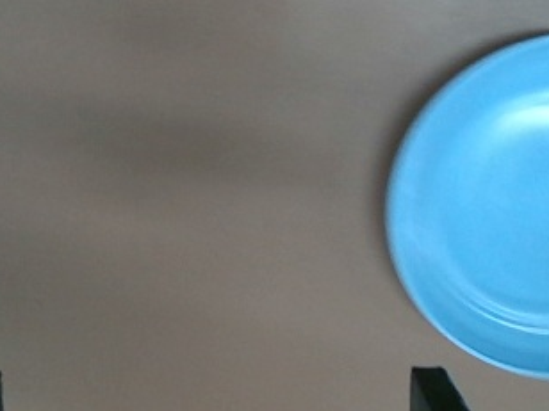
So how far is point (x=111, y=225) from point (x=391, y=50)? (in centimetres) Roughly is fine.
20 cm.
How far does point (x=492, y=246) lie from the point of view of this shot? (in centimetres) Roughly is fine.
41 cm.
How much further away from here is point (x=237, y=395) than point (x=444, y=57)? (in centimetres) Roughly is fine.
7 cm.
